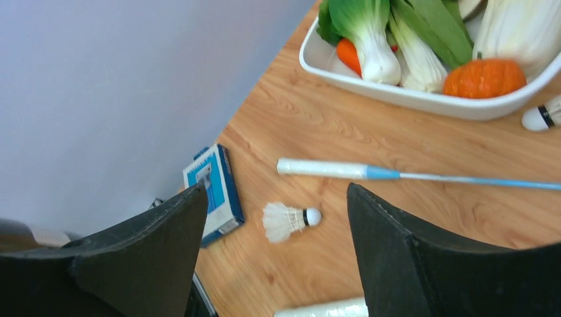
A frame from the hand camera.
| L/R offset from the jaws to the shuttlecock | right: 0.7 in |
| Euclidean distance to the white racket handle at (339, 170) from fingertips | 11.7 in |
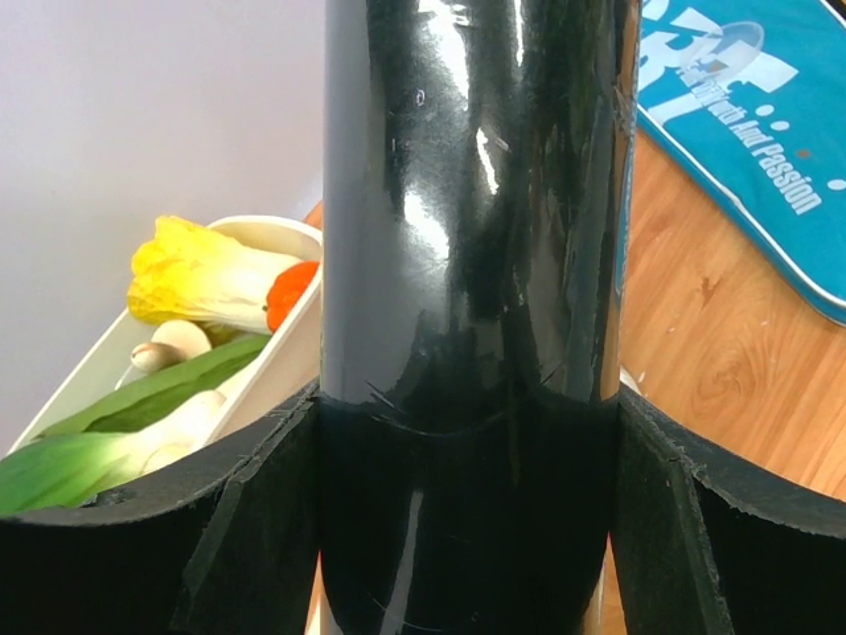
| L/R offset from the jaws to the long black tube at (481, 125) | right: 0.1 in |
